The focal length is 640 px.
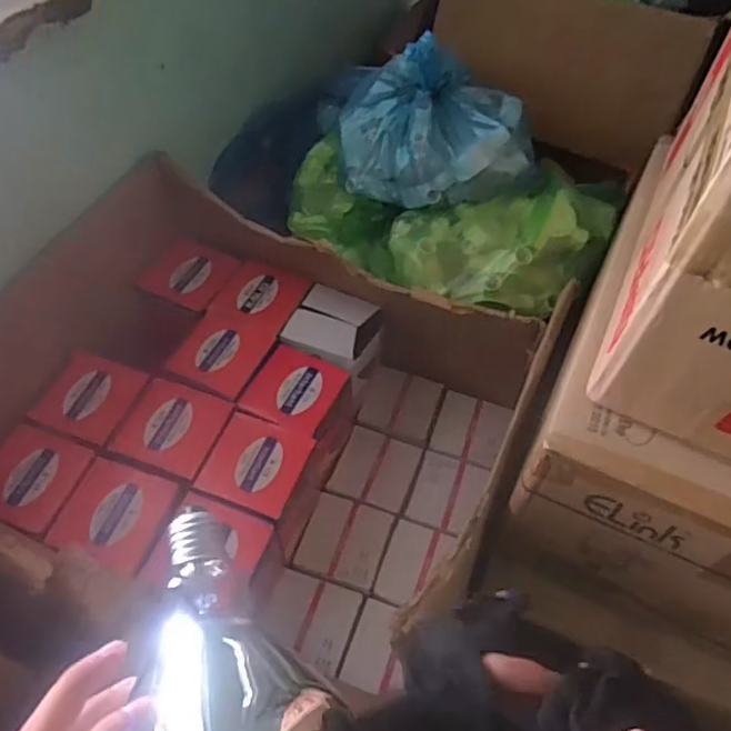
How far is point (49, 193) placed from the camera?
803 millimetres

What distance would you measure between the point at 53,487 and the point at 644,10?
105.0 cm

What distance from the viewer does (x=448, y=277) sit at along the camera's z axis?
2.813 ft

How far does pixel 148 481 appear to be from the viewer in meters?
0.796

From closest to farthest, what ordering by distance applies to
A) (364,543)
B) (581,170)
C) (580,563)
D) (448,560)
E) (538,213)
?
1. (448,560)
2. (580,563)
3. (538,213)
4. (364,543)
5. (581,170)

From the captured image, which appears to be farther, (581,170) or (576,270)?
(581,170)

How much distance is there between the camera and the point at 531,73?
1053mm

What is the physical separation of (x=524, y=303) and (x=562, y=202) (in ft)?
0.478

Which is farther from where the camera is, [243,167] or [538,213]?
[243,167]

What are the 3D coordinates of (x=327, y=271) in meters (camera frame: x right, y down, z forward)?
(-0.060, -0.147, 1.002)

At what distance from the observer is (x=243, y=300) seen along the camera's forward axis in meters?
0.968

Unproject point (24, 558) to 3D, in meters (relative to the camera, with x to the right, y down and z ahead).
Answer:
(-0.322, 0.183, 0.605)

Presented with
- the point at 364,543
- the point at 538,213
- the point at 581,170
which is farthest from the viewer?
the point at 581,170

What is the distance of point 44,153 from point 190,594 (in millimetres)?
680

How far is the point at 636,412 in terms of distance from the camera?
20.92 inches

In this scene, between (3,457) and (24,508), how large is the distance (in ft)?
0.246

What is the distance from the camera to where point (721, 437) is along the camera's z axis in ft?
1.686

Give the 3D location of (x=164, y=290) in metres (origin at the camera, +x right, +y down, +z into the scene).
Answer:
(-0.302, -0.113, 0.961)

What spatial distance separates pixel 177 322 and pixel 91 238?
6.38 inches

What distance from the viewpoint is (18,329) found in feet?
2.665

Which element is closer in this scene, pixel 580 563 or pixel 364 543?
pixel 580 563

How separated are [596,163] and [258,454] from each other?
2.391 ft

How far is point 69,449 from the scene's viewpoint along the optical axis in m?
0.816
